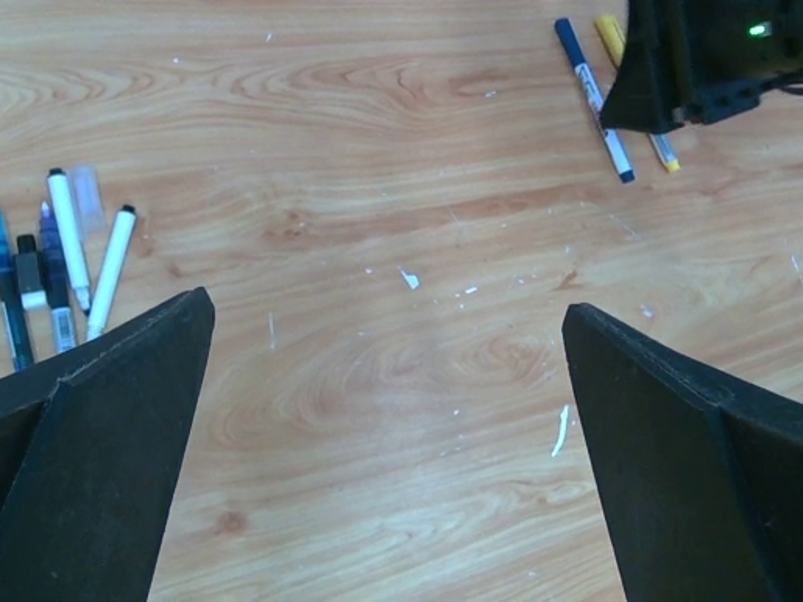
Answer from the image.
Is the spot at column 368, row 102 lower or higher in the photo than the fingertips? higher
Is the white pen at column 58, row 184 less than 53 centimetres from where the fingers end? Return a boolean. true
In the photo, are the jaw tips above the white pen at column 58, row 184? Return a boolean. false
